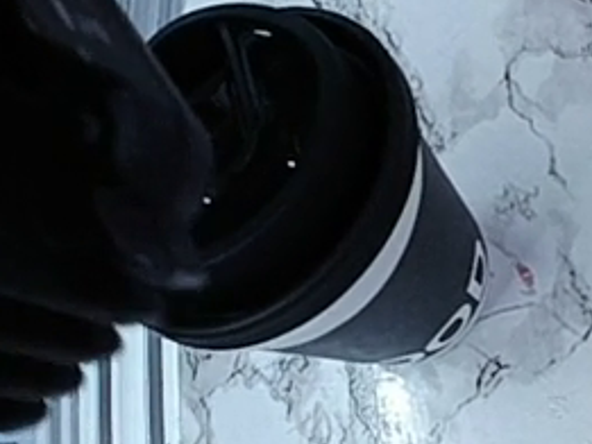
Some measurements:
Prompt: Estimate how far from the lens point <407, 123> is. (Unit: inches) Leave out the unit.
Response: 6.6

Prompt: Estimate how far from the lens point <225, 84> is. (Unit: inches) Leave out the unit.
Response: 7.3

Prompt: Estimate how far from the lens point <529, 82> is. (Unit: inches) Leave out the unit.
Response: 11.0

